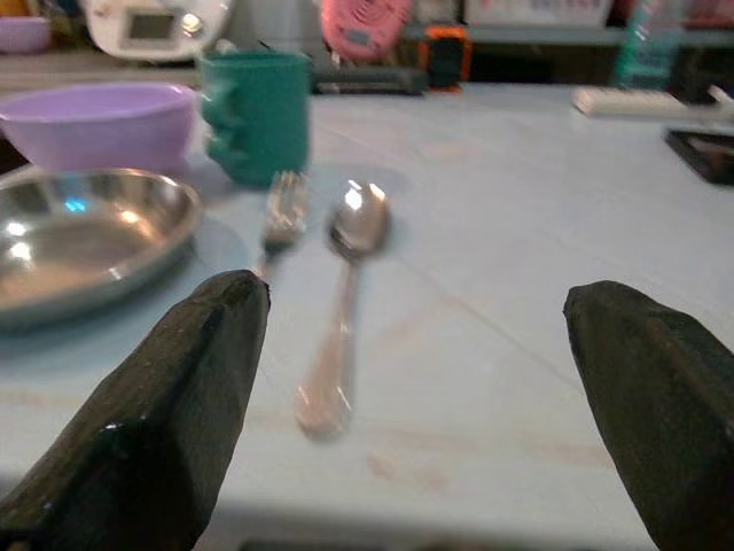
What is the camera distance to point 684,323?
7.4 centimetres

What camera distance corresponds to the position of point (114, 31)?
0.867 metres

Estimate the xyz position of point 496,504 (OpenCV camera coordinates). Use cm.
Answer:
(4.2, 7.8, 15.1)

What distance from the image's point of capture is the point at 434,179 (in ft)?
1.290

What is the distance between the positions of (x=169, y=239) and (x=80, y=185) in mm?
118

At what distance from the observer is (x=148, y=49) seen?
851 mm

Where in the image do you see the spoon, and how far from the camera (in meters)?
(344,287), 0.253 meters

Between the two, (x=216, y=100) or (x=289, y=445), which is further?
(x=216, y=100)

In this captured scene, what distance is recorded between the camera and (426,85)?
684 millimetres

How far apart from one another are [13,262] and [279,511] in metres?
0.223

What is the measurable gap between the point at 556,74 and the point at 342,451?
851mm

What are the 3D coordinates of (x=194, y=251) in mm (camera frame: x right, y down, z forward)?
(-104, -9, 279)

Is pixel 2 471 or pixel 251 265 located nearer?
pixel 2 471

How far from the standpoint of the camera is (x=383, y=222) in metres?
0.293

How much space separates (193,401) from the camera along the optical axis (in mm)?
63

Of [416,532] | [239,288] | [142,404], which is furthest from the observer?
[416,532]

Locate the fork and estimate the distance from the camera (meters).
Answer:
(278, 218), 0.316 meters

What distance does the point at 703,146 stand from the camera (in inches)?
17.71

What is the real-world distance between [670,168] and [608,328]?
16.89 inches
